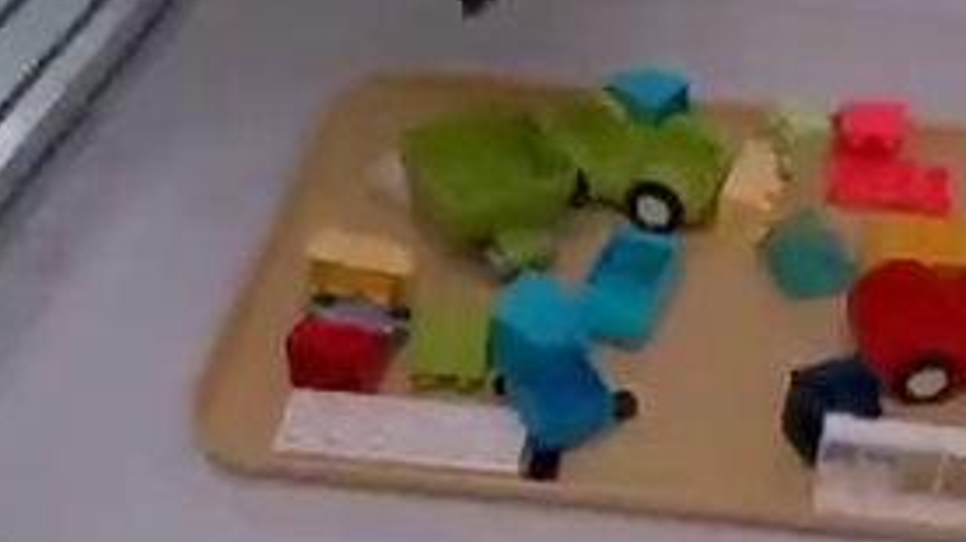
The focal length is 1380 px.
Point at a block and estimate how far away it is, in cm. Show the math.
Location: (806, 253)
Edges: (786, 218), (825, 296)
Size in pixels = √((825 - 786)² + (296 - 218)²) = 87 px
Physical size ≈ 4.2 cm
Distance = focal length · physical size / size in pixels = 1380 · 4.2 / 87 = 66.6 cm
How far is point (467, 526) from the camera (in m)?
0.519
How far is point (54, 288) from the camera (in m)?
0.601
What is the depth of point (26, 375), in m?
0.560
